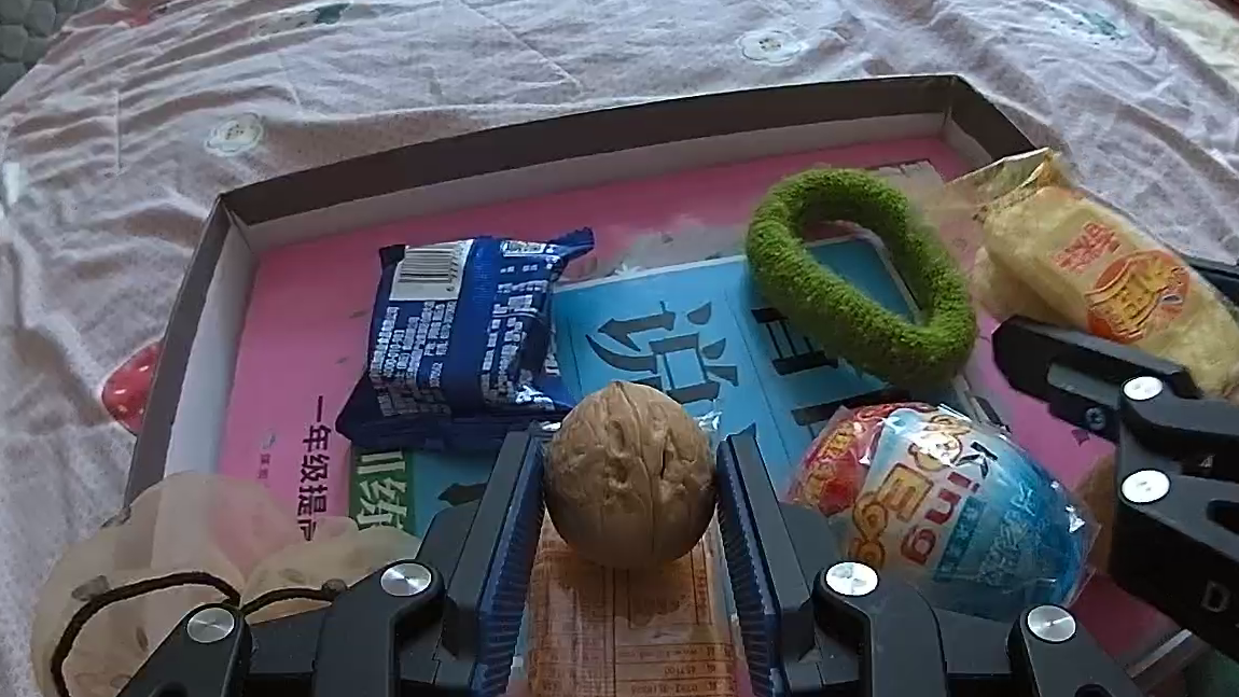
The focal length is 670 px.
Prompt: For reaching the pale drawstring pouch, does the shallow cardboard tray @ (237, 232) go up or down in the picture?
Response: down

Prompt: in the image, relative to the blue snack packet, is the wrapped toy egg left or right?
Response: right

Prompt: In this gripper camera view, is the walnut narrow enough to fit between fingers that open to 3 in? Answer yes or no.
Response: Yes

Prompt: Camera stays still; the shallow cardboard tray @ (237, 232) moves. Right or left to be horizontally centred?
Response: right

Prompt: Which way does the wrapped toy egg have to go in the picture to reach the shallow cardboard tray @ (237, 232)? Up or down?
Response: up

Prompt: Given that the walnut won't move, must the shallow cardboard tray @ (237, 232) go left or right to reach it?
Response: right

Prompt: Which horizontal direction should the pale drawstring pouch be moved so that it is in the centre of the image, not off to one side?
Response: right

